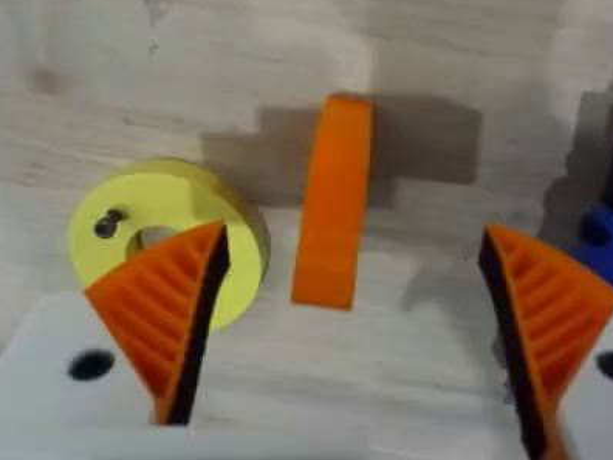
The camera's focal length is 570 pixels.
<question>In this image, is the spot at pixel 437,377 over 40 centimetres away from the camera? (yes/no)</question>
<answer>no</answer>
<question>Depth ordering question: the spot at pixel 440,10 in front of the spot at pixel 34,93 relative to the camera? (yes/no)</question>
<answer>yes</answer>
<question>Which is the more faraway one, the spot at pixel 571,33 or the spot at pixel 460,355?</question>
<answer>the spot at pixel 460,355</answer>
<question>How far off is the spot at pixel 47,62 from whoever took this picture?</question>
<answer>24.1 centimetres</answer>
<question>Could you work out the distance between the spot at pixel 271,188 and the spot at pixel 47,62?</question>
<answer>10.7 centimetres</answer>
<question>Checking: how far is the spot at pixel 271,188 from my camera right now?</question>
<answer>26.1 centimetres</answer>
